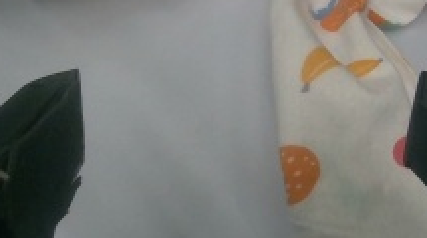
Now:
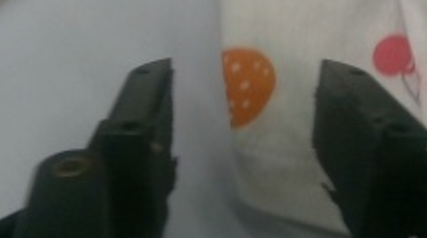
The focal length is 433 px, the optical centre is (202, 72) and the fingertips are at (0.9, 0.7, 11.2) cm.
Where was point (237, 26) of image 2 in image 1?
[290, 129]
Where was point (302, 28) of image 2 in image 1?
[338, 131]
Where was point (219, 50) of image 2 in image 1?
[277, 146]
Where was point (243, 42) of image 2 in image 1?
[295, 141]
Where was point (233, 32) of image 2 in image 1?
[287, 133]
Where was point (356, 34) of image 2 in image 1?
[379, 135]
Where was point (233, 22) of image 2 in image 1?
[287, 126]
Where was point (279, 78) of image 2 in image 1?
[322, 168]
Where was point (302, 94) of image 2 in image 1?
[340, 180]
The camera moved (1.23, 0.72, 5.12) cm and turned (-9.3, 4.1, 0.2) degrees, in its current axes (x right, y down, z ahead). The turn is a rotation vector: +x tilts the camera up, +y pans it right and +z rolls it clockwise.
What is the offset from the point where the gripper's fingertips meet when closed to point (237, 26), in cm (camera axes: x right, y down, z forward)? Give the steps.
Same point in image 1: (290, 129)
Lens distortion: small
With the camera's turn undone = (290, 129) rotated by (9.3, -4.1, -0.2) degrees = (258, 58)
Shift in y = 58 − 26 = 32 px
Pixels from centre = 58 − 72 = -14 px
Depth = (focal length × move down − pixels from centre × move ahead) / shift = (433 × 0.72 − (-14) × 5.12) / 32 = (311.76 − (-71.68)) / 32 = 383.44 / 32 = 12.0 cm
Right of the camera = (x − centre x) × depth / focal length = (237 − 202) × 12.0 / 433 = 1.0 cm
Down from the camera = (y − centre y) × depth / focal length = (26 − 72) × 12.0 / 433 = -1.3 cm
Offset = (right, down, depth) − fingertips = (1.0, -1.3, 12.0) − (0.9, 0.7, 11.2) = (0.1, -2.0, 0.8) cm
If I closed now, would that point be between the fingertips? maybe
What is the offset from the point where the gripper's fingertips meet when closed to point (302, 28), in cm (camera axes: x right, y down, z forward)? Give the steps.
Same point in image 1: (338, 131)
Lens distortion: small
With the camera's turn undone = (338, 131) rotated by (9.3, -4.1, -0.2) degrees = (304, 59)
Shift in y = 59 − 28 = 31 px
Pixels from centre = 59 − 72 = -13 px
Depth = (focal length × move down − pixels from centre × move ahead) / shift = (433 × 0.72 − (-13) × 5.12) / 31 = (311.76 − (-66.56)) / 31 = 378.32 / 31 = 12.2 cm
Right of the camera = (x − centre x) × depth / focal length = (302 − 202) × 12.2 / 433 = 2.8 cm
Down from the camera = (y − centre y) × depth / focal length = (28 − 72) × 12.2 / 433 = -1.2 cm
Offset = (right, down, depth) − fingertips = (2.8, -1.2, 12.2) − (0.9, 0.7, 11.2) = (1.9, -1.9, 1.0) cm
If I closed now, would that point be between the fingertips? maybe
